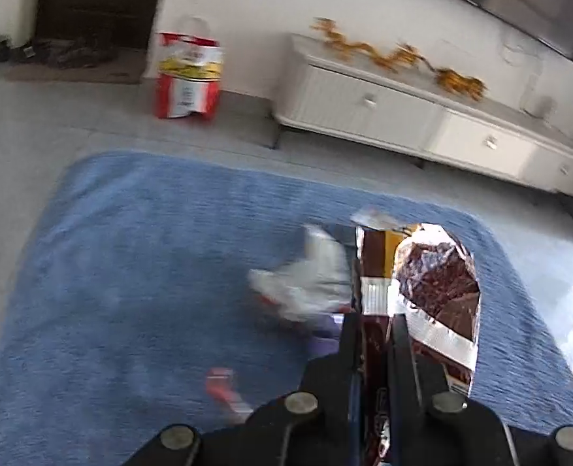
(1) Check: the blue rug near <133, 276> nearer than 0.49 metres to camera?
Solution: Yes.
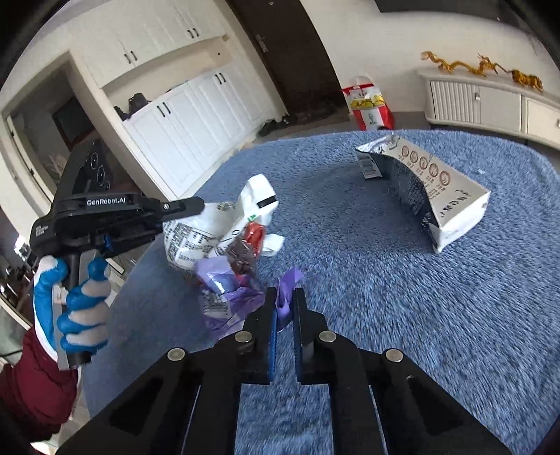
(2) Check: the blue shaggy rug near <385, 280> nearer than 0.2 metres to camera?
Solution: Yes.
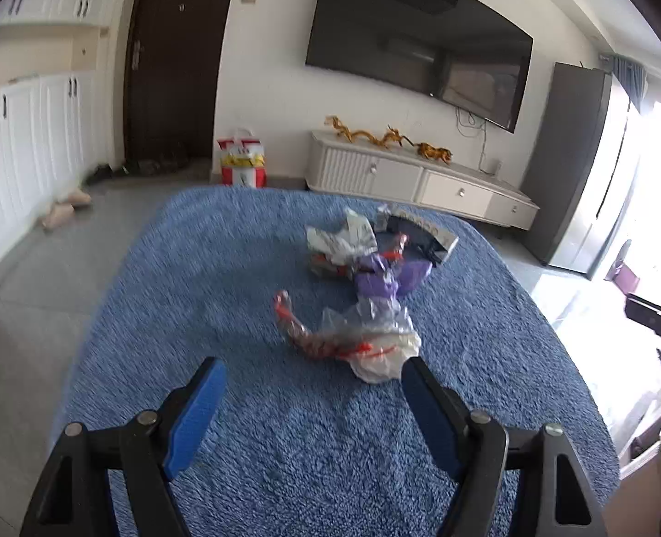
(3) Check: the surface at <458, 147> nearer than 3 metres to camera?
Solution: Yes.
